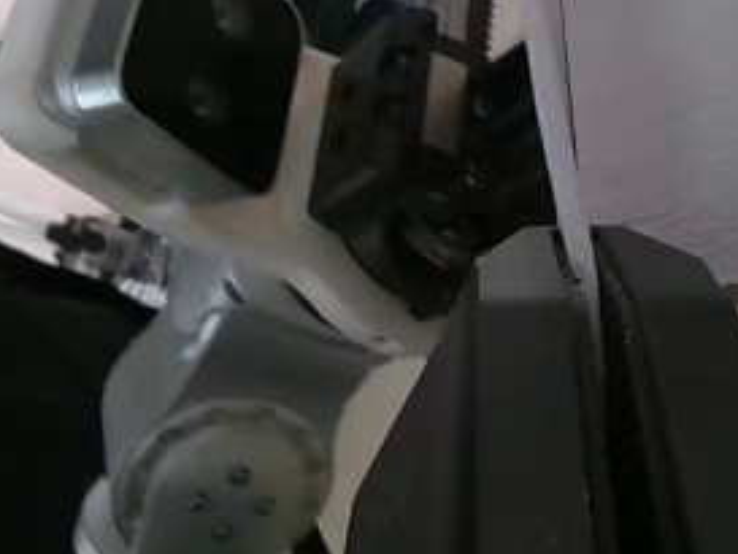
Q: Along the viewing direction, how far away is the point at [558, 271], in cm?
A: 8.4
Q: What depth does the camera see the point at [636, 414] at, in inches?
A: 2.8
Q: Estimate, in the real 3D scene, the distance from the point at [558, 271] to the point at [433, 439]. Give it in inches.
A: 0.8
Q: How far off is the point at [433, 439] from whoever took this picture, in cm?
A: 7.0
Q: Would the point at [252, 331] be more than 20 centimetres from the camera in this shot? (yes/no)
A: Yes
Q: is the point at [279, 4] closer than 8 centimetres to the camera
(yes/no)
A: No
